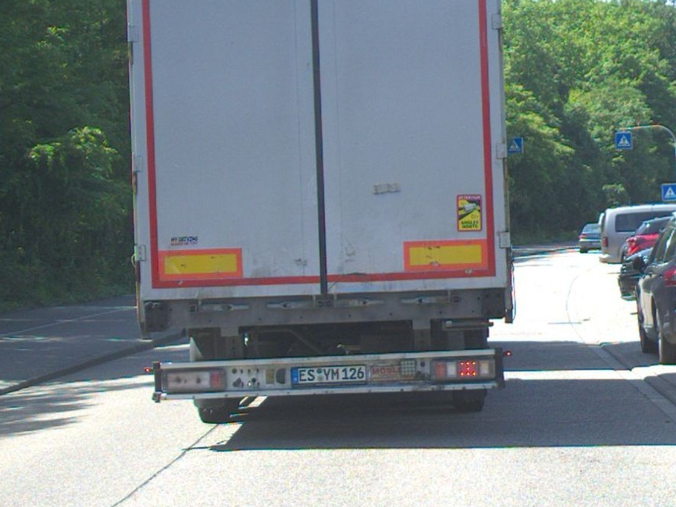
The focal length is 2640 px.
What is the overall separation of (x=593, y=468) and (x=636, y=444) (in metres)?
1.49

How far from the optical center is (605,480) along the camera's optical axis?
15.0 meters

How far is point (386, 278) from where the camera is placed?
17.4 m

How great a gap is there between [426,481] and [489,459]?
4.42ft

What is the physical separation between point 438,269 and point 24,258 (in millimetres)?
37565

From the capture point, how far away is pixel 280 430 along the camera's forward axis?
1912 cm

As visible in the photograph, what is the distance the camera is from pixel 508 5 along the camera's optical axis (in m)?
17.4

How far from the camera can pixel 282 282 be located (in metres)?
17.5

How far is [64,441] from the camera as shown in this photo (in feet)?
64.4

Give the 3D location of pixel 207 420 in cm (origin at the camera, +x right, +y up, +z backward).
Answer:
(-100, -128, -2044)

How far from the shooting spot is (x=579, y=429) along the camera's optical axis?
60.6 feet

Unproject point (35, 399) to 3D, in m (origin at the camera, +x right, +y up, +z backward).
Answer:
(-2.93, -1.40, -25.74)

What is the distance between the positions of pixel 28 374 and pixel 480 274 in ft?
43.0

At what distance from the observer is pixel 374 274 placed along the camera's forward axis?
1754 centimetres

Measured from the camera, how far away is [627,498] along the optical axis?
14.0 m

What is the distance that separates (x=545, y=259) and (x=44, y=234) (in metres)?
41.3

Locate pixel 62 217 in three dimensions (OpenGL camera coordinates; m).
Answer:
(-6.18, 0.80, -59.66)
